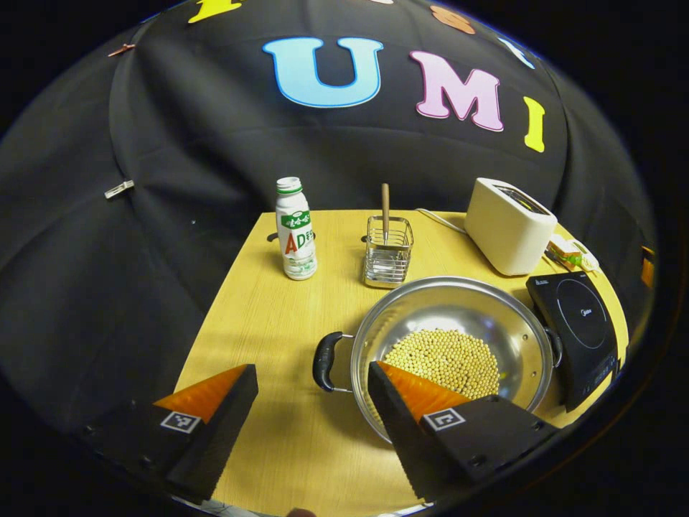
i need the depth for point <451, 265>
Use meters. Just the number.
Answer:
0.460
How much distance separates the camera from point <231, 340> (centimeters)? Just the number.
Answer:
28.8
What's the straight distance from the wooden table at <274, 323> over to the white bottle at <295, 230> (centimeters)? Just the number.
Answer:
16.9
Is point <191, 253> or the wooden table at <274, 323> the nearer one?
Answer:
wooden table at <274, 323>
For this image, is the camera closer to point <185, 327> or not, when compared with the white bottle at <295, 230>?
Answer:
No
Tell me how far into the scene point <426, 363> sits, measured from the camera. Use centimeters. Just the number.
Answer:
26.8
